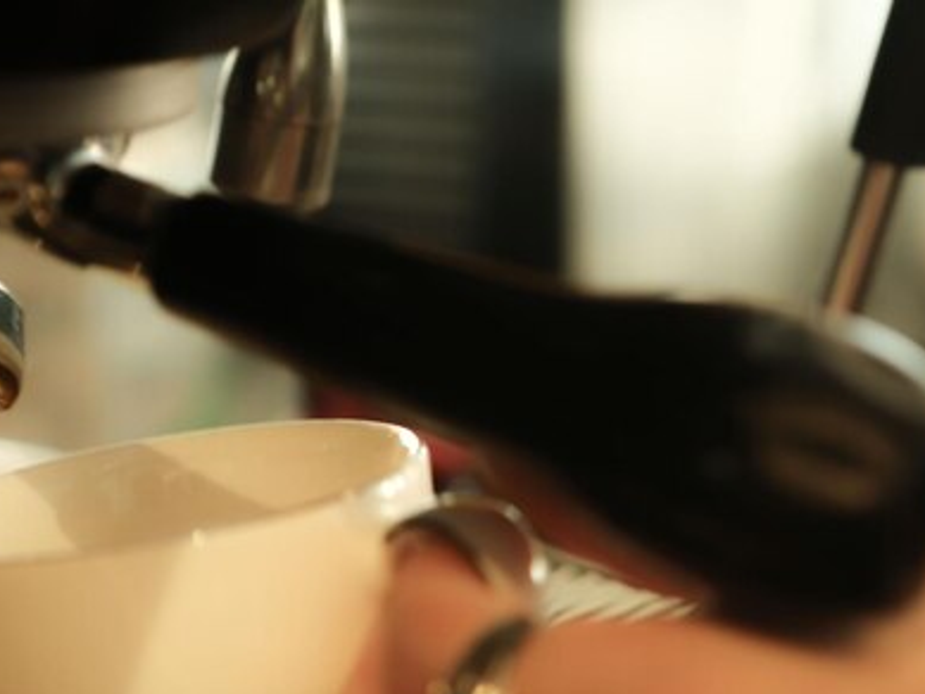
distance from camera to the white ceramic cup? Use inches. Tell me briefly.
Approximately 17.6 in.
Between the spot at (13, 41) and the white ceramic cup located at (155, 650), what's the distance? Use inches. Tell me briefly.
About 3.9 in apart.
I want to know how far the cup handle located at (486, 540) is from the camera. Use inches. Tell me briefly.
Looks like 17.1 in.
Check whether the distance from the camera to the spot at (186, 276) exceeds 11 in.
yes
what is distance between the cup handle located at (486, 540) and the spot at (253, 5)
Use inches. Tell me briefly.
Roughly 3.5 in.
Camera-to-spot at (13, 41) range? Use inches. Tell me briefly.
It's about 16.0 in away.
Would you say the spot at (253, 5) lies more than 20 in from where the camera is?
no
